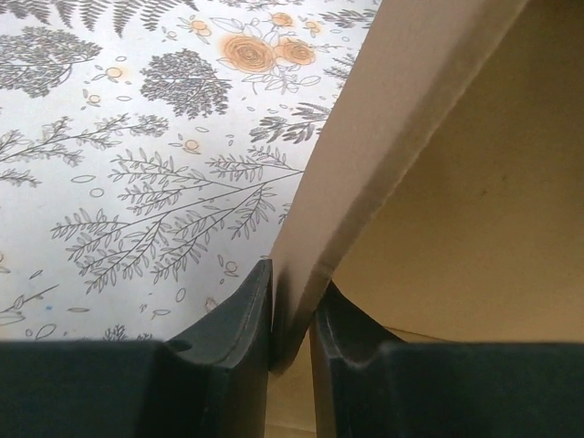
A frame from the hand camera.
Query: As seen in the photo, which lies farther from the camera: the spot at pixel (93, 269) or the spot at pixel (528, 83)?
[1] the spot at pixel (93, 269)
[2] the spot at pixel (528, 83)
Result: 1
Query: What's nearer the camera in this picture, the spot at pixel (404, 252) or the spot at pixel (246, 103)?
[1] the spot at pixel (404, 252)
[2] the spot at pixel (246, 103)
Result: 1
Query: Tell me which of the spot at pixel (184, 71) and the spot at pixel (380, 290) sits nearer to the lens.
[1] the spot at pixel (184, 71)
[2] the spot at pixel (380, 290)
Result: 2
